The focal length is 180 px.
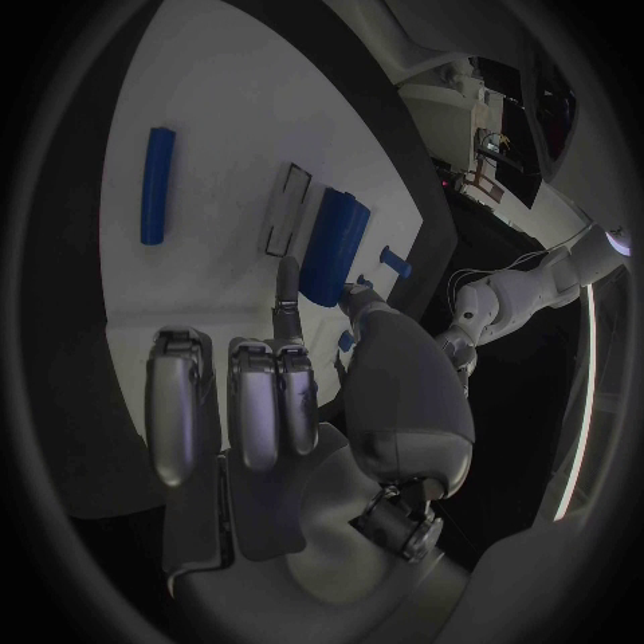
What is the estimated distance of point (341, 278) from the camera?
0.452ft

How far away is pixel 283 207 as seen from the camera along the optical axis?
4.60 inches

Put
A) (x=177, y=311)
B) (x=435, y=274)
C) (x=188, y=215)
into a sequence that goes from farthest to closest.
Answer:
(x=435, y=274) > (x=177, y=311) > (x=188, y=215)

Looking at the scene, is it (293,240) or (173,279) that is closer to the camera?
(173,279)

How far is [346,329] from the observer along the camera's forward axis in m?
0.27

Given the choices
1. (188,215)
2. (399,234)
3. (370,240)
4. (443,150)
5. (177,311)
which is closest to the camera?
(188,215)

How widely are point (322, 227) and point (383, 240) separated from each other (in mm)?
128

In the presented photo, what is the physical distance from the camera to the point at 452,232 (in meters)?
0.44

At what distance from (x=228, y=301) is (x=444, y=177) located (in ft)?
6.65

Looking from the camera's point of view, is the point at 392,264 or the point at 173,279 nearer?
the point at 173,279

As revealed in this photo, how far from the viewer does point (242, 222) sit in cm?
11.3

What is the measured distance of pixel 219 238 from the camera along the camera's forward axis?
10.9 cm

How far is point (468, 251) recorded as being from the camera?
3.379 feet

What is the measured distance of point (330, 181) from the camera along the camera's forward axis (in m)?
0.14

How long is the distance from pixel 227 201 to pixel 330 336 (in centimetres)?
19.2

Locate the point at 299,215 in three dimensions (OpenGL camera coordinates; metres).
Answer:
(-0.013, 0.065, -0.127)

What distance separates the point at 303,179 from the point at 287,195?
15mm

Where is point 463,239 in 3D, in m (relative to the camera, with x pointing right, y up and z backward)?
(1.125, 0.511, -1.070)

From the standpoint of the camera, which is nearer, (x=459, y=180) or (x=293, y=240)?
(x=293, y=240)

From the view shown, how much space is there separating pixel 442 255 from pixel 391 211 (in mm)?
380

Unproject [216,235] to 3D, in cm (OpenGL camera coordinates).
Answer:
(-6.9, 4.7, -10.6)

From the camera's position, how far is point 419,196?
0.23m

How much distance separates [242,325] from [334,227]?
9.9 centimetres
